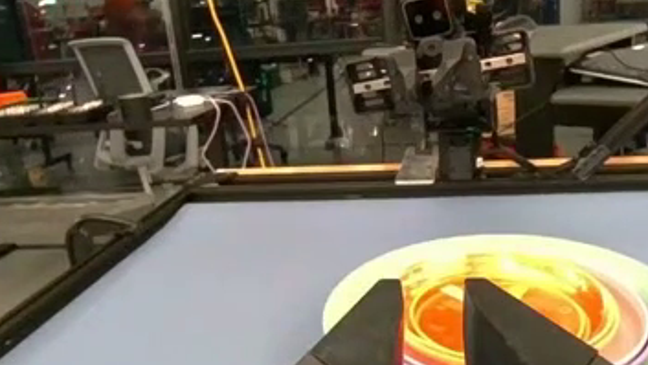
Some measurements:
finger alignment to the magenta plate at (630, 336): 5.7 inches right, 5.8 inches down
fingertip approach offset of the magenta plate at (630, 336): 8.5 inches
